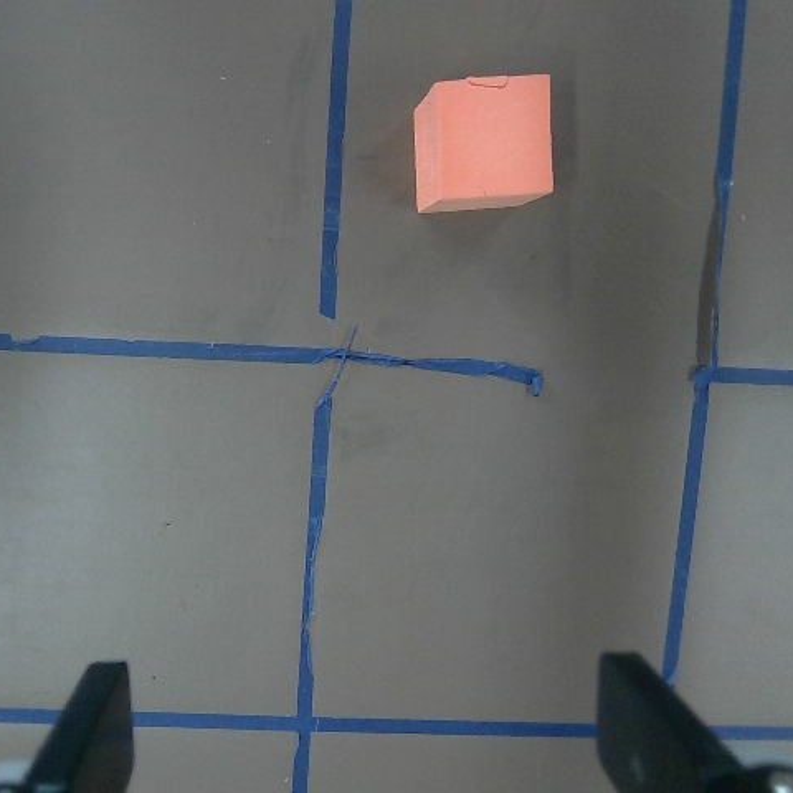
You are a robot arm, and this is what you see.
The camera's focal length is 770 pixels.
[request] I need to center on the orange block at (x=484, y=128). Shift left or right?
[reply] right
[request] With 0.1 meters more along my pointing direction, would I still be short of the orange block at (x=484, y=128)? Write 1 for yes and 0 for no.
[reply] 1
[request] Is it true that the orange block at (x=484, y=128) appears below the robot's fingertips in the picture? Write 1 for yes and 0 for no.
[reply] 0
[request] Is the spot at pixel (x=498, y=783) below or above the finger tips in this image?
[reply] below
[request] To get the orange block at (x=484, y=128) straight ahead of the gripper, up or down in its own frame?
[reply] up
